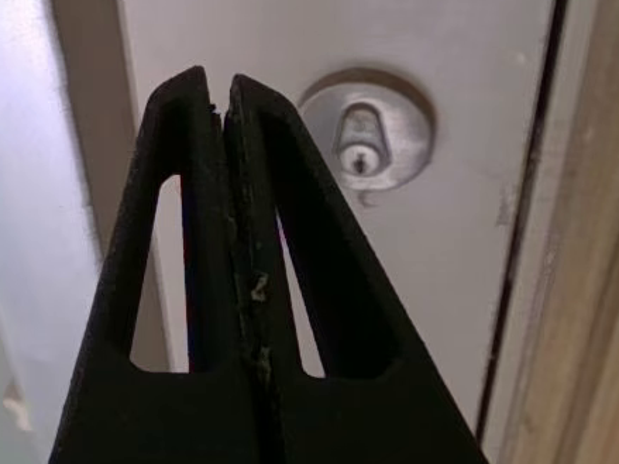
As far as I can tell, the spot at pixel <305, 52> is 313 millimeters from the camera.
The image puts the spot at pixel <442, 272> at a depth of 370 millimeters.
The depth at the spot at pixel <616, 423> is 180 millimeters.
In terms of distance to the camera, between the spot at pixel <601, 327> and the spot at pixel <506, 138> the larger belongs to the spot at pixel <506, 138>.
